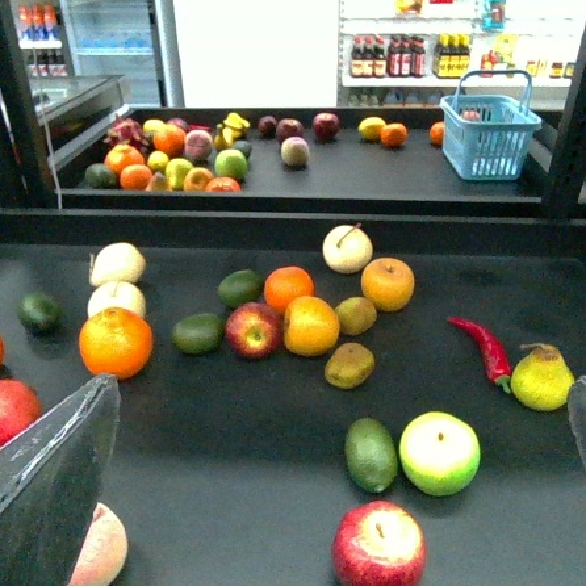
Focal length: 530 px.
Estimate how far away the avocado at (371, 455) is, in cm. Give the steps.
True size ≈ 5.4 cm
Endpoints: (346, 459), (396, 452)
Size in pixels = sqrt((396 - 346)^2 + (459 - 452)^2) = 50 px
Distance = focal length * true size / size in pixels = 530 * 5.4 / 50 = 57.2 cm
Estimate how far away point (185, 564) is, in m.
0.502
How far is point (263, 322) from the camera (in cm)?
74.3
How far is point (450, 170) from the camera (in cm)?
142.5
